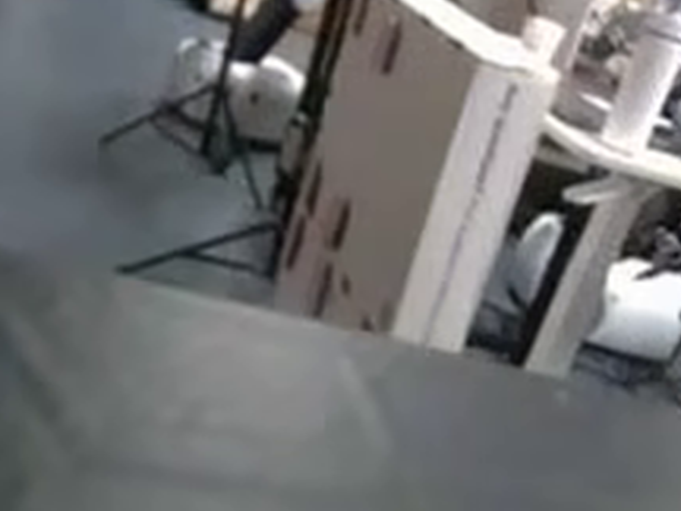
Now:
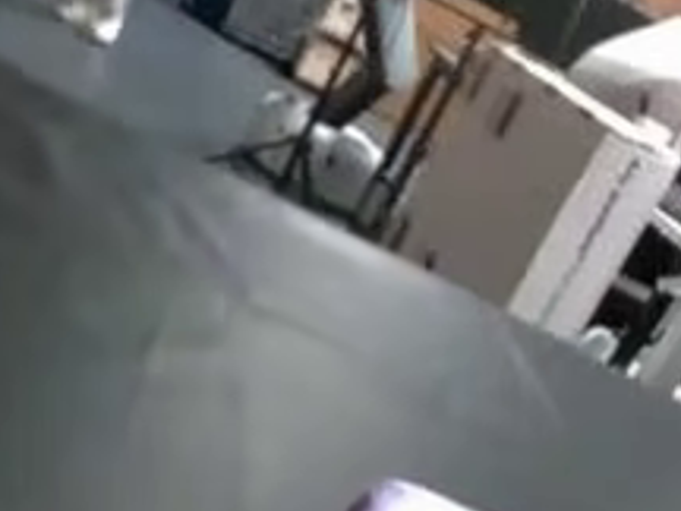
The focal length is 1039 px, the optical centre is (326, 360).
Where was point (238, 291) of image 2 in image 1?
[49, 413]
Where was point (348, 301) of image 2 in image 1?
[169, 381]
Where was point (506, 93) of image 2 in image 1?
[387, 26]
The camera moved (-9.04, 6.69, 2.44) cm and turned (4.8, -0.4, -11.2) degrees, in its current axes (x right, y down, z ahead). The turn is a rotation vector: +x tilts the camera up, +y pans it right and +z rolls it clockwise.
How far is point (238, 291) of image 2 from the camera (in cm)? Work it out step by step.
Match in image 1: (49, 413)
Lens distortion: small
Corrected for the turn = (49, 413) rotated by (-4.8, 0.4, 11.2) degrees = (42, 446)
Disparity in x = 42 - 238 = -196 px
Pixels from centre = 42 - 326 = -284 px
Depth = (focal length × move right - pixels from centre × move ahead) / disparity = (1039 × (-9.04) - (-284) × 2.44) / (-196) = (-9392.56 - (-692.96)) / (-196) = -8699.6 / (-196) = 44.4 cm
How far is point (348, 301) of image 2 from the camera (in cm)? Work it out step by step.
Match in image 1: (169, 381)
Lens distortion: small
Corrected for the turn = (169, 381) rotated by (-4.8, 0.4, 11.2) degrees = (166, 437)
Disparity in x = 166 - 348 = -182 px
Pixels from centre = 166 - 326 = -160 px
Depth = (focal length × move right - pixels from centre × move ahead) / disparity = (1039 × (-9.04) - (-160) × 2.44) / (-182) = (-9392.56 - (-390.4)) / (-182) = -9002.16 / (-182) = 49.5 cm
